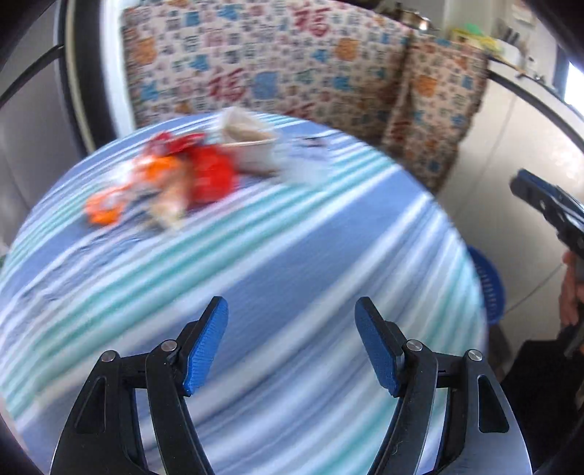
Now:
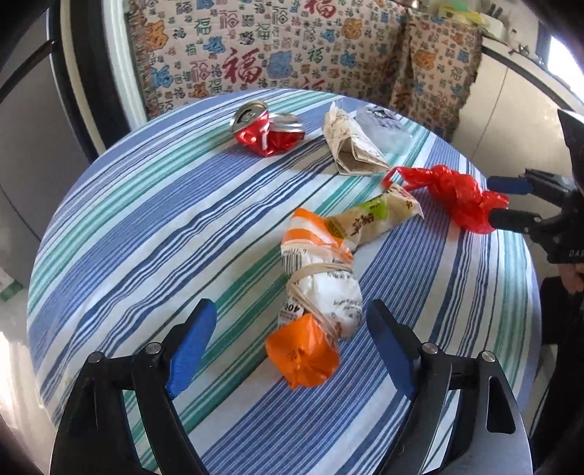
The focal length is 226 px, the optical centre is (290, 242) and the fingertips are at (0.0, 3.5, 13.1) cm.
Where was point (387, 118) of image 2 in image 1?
[311, 146]
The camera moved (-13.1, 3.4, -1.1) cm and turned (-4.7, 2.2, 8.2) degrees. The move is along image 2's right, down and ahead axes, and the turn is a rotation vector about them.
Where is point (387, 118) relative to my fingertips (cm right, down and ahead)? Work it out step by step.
Match in image 1: (311, 146)
Lens distortion: too large to triangulate
Estimated depth ≈ 24.7 cm
Right of the camera ≈ 13.0 cm
Down from the camera ≈ -16.5 cm
From the fingertips = (right, down, depth) − fingertips = (13.0, -16.5, 24.7) − (0.0, 3.5, 13.1) = (13.0, -20.0, 11.6) cm
Is that point where the fingertips would close? no
